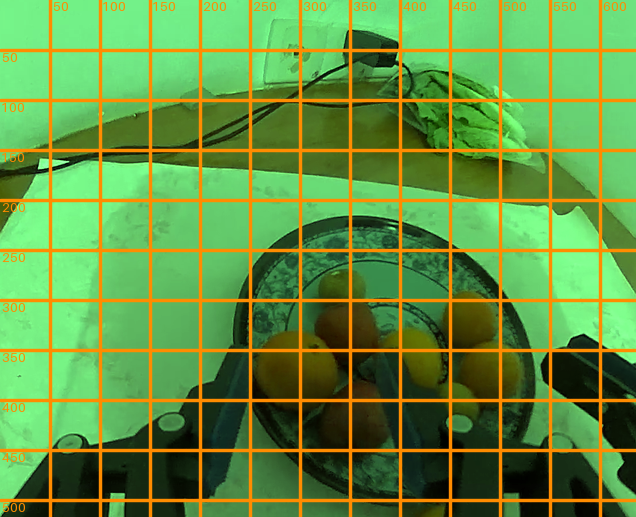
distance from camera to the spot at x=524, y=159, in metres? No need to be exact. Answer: 0.39 m
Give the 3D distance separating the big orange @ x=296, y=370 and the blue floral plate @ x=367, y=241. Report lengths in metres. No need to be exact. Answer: 0.12 m
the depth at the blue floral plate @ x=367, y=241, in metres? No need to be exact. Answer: 0.23 m
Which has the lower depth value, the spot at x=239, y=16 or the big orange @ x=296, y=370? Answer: the big orange @ x=296, y=370
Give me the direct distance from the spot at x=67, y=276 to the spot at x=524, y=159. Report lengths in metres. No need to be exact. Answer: 0.49 m
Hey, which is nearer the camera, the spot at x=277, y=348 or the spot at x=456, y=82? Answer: the spot at x=277, y=348
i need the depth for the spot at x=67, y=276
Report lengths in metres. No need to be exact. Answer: 0.17 m
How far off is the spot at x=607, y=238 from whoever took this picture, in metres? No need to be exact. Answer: 0.38 m
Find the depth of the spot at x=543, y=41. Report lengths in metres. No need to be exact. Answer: 0.44 m
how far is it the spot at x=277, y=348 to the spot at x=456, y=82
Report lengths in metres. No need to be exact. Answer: 0.42 m
